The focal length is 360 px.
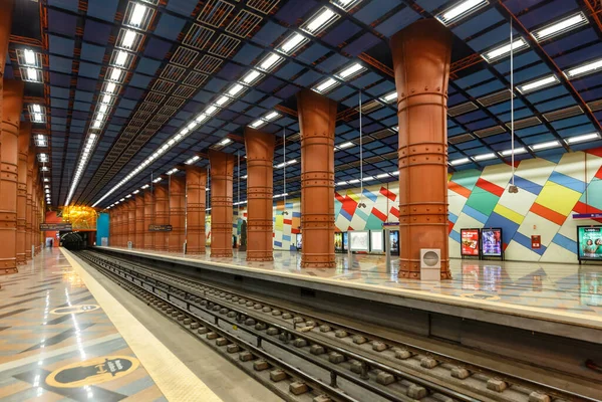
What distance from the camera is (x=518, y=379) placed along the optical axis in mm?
5305

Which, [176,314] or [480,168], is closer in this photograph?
[176,314]

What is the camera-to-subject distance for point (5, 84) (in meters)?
14.7

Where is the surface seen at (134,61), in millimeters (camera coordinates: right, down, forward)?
(-6151, -5148, 13227)

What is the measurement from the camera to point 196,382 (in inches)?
183

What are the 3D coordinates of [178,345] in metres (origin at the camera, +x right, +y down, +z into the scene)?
(-2.75, 3.22, 7.99)

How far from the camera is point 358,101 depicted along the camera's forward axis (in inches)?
645

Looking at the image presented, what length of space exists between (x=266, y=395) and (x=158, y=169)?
30.4 metres

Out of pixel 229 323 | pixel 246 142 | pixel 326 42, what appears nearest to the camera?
pixel 229 323

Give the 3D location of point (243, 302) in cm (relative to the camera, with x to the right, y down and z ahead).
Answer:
(-208, 364, 1289)

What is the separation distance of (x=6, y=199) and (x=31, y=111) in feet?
19.2

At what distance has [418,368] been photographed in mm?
6305

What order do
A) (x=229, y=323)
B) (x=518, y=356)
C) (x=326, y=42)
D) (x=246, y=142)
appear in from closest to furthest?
1. (x=518, y=356)
2. (x=229, y=323)
3. (x=326, y=42)
4. (x=246, y=142)

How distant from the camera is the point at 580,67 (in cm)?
1267

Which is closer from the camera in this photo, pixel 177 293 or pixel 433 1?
pixel 433 1

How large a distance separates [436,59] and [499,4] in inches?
85.8

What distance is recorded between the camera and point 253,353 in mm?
6902

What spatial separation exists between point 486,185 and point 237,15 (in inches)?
802

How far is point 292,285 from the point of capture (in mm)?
13141

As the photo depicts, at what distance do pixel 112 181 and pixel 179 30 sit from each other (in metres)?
33.5

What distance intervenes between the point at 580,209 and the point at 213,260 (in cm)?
2125

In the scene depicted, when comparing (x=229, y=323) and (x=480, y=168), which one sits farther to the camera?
(x=480, y=168)

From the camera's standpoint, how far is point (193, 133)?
21.9 metres
